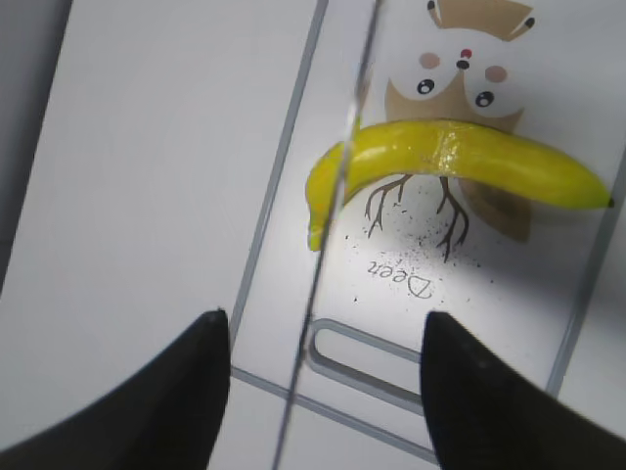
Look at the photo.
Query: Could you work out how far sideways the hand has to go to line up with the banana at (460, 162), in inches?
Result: right: 3.3 inches
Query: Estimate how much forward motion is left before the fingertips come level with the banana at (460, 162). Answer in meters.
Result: 0.184 meters
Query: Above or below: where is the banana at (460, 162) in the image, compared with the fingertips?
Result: above
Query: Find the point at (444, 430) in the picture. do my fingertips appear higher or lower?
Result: higher
